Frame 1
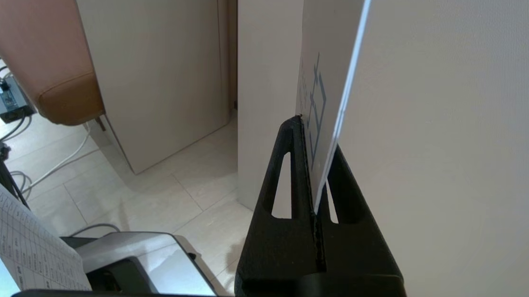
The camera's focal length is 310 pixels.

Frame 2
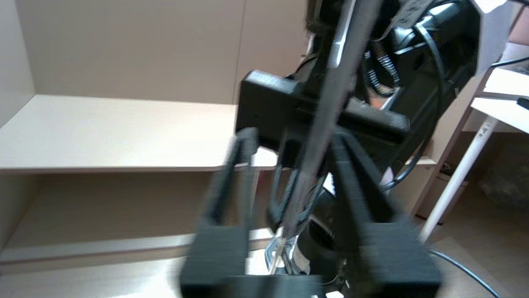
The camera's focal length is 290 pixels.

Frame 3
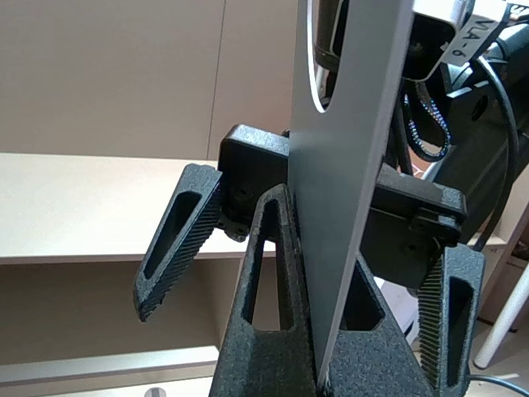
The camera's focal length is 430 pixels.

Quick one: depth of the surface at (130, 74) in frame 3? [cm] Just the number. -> 113.0
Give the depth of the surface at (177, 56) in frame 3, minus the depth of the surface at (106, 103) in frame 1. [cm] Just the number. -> 27.6
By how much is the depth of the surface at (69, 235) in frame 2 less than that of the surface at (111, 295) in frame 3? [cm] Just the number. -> 23.1
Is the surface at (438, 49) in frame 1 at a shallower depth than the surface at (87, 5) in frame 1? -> yes
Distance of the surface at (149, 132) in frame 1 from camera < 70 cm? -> no
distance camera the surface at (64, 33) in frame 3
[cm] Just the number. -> 103.9
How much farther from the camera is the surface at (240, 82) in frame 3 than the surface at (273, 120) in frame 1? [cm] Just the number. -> 60.2
